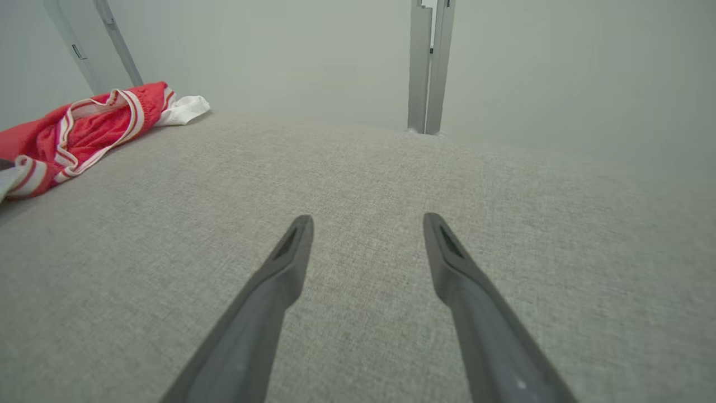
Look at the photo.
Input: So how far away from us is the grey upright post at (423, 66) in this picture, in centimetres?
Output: 52.4 cm
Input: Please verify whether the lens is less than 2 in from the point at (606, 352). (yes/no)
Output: no
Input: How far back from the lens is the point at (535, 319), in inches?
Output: 4.6 in
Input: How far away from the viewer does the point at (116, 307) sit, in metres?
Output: 0.141 m
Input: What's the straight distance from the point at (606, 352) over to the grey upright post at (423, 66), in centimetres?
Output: 52.7 cm
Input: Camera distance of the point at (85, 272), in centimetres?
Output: 16.3 cm
